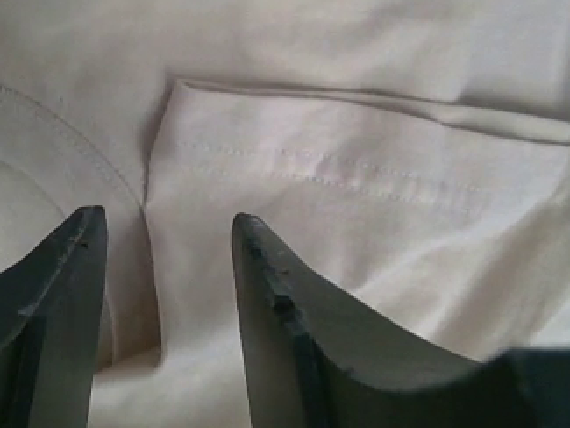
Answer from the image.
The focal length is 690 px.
From where the picture was taken, the spot at (484, 120) is about 23 centimetres away.
The distance from the spot at (327, 314) to the spot at (27, 286) is 4 centimetres.
The distance between the lens and the spot at (248, 220) is 15 centimetres.
Seen from the camera, the spot at (411, 149) lies at a depth of 22 centimetres.
In the depth comparison of the spot at (220, 230) and the spot at (178, 76), the closer one is the spot at (178, 76).
The vector from the spot at (411, 149) to the spot at (178, 76) has a length of 8 centimetres.
The spot at (327, 314) sits 9 centimetres from the camera.
The distance between the camera and the spot at (27, 286) comes out to 10 centimetres.
